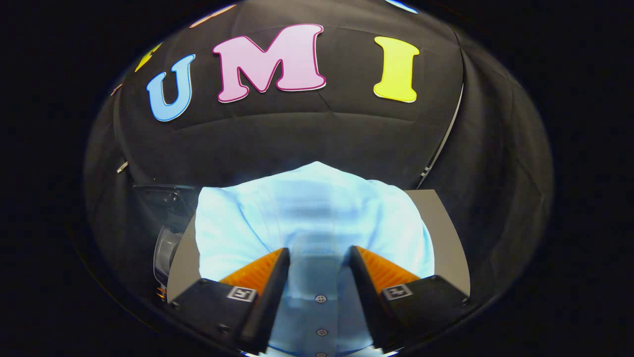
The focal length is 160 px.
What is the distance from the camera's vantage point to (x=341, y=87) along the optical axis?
395 millimetres

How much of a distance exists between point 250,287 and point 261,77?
53.9 cm

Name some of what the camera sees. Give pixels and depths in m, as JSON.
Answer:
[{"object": "grey counter", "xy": [446, 238], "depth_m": 0.151}]

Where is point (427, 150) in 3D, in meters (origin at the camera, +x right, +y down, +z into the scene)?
(0.443, -0.163, 0.558)

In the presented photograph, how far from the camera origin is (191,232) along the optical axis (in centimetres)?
17.0

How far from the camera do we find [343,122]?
18.88 inches

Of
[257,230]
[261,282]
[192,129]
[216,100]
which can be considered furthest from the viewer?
[192,129]

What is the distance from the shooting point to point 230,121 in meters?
0.450

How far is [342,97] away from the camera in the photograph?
418 mm

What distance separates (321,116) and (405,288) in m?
0.508

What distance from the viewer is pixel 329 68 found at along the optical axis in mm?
350

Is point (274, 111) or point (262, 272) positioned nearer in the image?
point (262, 272)

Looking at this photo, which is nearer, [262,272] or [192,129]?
[262,272]

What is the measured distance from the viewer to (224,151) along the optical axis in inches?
20.80

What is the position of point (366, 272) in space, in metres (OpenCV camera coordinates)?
(0.032, 0.069, 0.094)

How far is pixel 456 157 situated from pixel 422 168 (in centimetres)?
18.2

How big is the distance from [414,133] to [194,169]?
94.0 cm

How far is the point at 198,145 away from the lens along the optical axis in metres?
0.495
